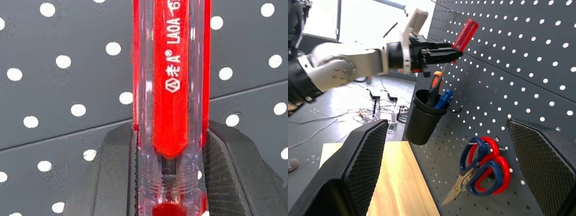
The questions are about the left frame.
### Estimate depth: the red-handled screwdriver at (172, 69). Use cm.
It's 8.5 centimeters away.

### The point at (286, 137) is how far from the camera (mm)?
I'd say 152 millimeters.

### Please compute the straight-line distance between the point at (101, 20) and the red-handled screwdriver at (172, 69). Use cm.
6.5 centimeters or so.

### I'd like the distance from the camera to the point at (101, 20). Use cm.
Roughly 13.7 centimeters from the viewpoint.

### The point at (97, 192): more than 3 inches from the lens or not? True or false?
False

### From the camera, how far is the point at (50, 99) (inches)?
Roughly 5.6 inches.

